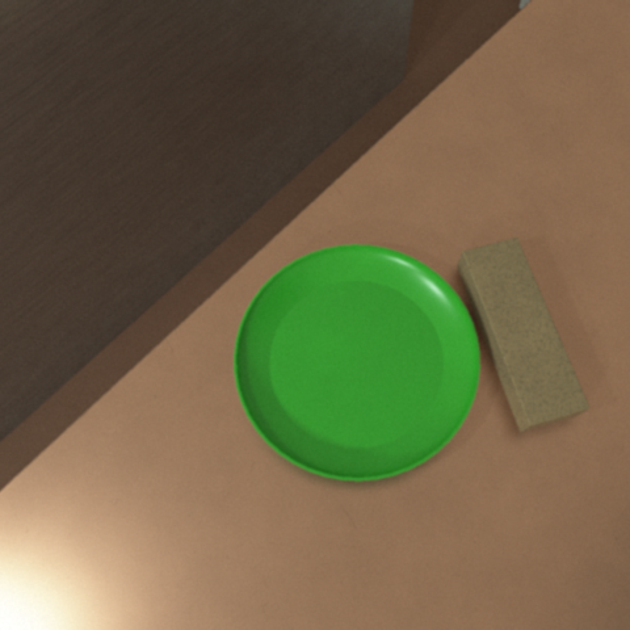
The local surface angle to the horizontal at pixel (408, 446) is 26°.
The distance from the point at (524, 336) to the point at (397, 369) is 12.2 centimeters.
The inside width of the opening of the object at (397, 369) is 22.4 centimeters.
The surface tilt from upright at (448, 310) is 59°.
